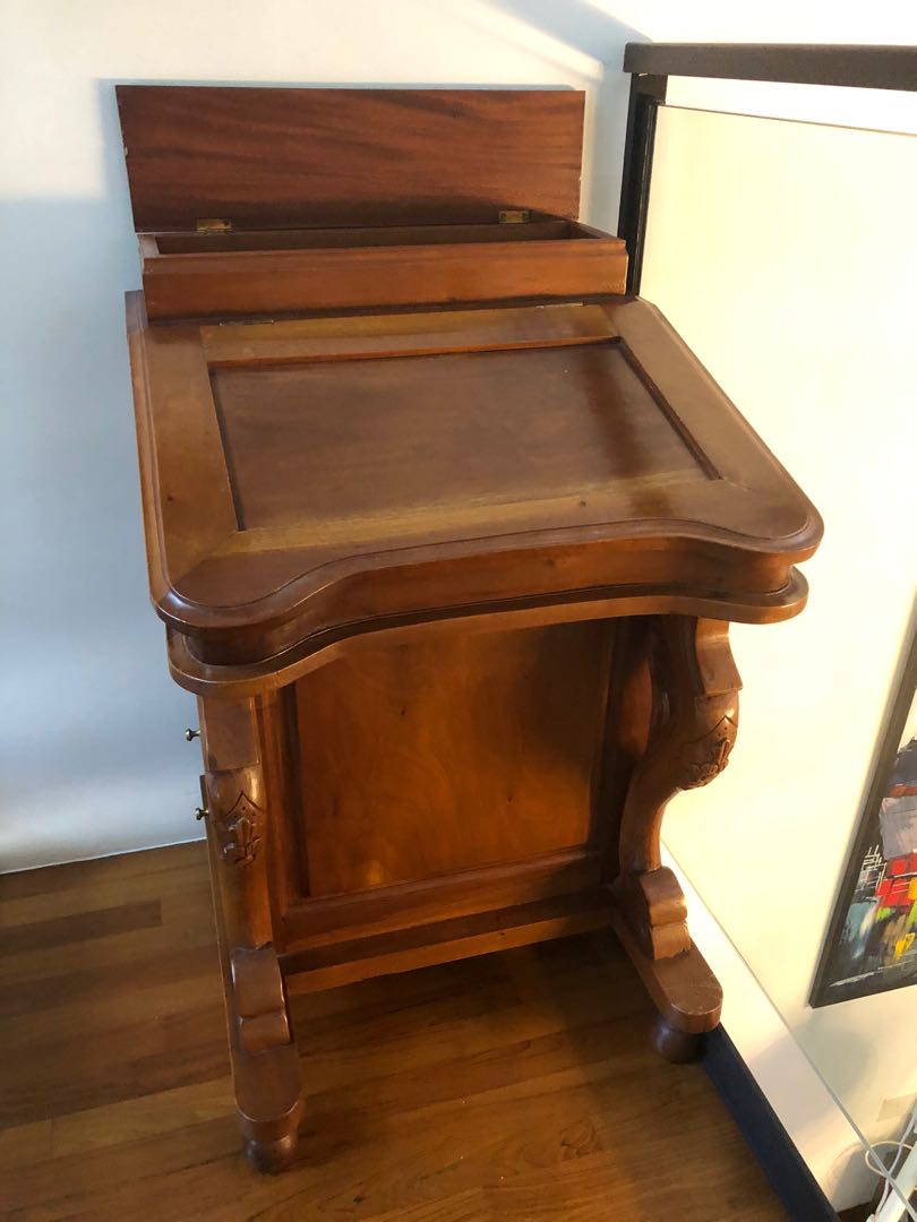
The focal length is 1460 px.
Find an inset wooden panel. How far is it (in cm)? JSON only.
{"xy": [439, 432], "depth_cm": 132.4}
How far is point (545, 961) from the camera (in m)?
1.75
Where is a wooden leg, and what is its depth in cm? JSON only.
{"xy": [247, 936], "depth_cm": 148.7}
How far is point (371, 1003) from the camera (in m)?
1.69
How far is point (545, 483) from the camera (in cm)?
128.3
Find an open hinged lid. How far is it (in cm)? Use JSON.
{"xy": [360, 199], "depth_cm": 162.1}
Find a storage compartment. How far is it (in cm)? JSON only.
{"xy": [376, 269], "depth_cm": 142.0}
